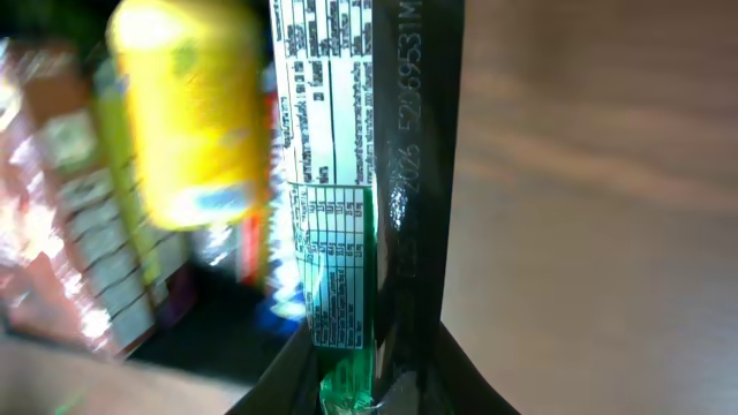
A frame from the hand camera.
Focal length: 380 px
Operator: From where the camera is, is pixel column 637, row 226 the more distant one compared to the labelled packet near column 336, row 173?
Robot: yes
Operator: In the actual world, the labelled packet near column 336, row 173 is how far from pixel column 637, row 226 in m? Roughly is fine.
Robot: Estimated: 0.19 m.
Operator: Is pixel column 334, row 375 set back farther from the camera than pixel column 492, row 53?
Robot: no
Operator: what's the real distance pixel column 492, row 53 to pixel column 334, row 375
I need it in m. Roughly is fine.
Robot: I get 0.16 m.
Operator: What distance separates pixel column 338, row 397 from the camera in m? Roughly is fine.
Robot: About 0.08 m.
